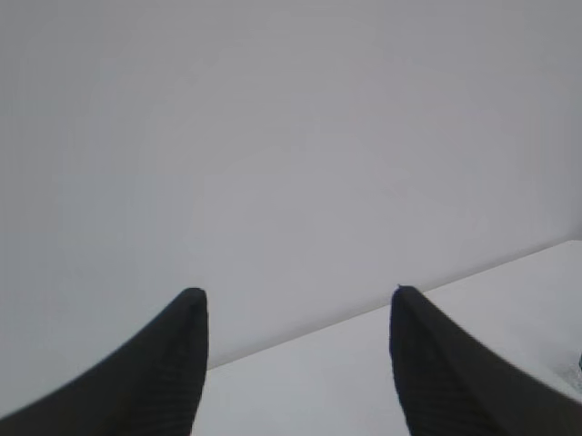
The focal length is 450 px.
[request] If you stretched a string from the spot at (145, 157) straight to the spot at (545, 111), how long would it be? A rough figure will do. Tell me briefly.
[reply] Roughly 0.65 m.
[request] how far away is the spot at (545, 111) from the camera in this shot
A rough figure will do. Tell me briefly.
[reply] The spot at (545, 111) sits about 0.75 m away.
[request] For the log: distance between the spot at (464, 254) and the spot at (371, 158)? A rough figure will do. Tell me briefly.
[reply] Straight line: 0.31 m.
